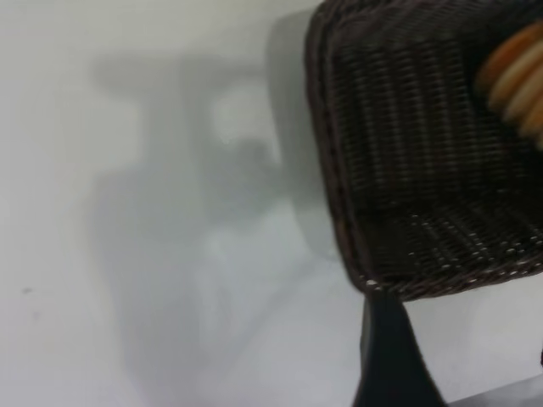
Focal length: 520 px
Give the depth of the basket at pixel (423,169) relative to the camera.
43.3 cm.
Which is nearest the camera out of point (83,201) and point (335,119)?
Point (335,119).
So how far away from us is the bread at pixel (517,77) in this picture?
39.4 cm.
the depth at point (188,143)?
41.3 cm.
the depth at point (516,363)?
49.4 cm.
